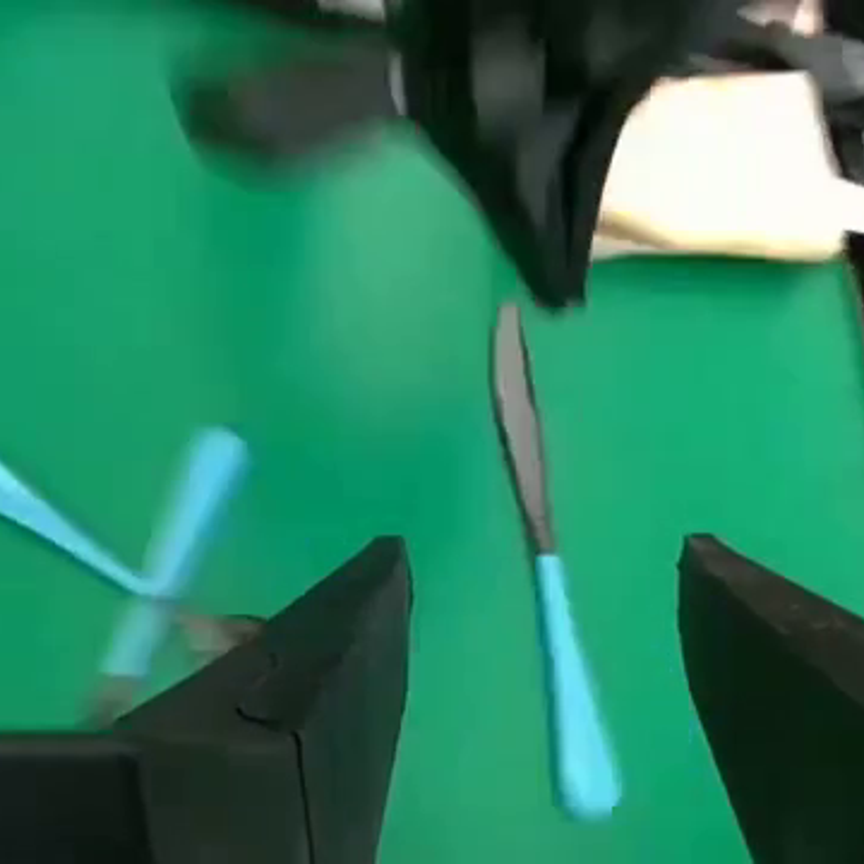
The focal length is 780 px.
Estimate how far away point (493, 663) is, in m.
0.31
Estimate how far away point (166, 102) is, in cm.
40.6
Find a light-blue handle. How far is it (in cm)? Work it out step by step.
Position in the image: (589, 790)
Edge pixels: (542, 555), (594, 816)
Size in the image = √((594 − 542)² + (816 − 555)²) = 266 px
True size ≈ 10.3 cm
Depth = focal length × true size / size in the image = 780 × 10.3 / 266 = 30.2 cm
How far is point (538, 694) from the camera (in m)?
0.31
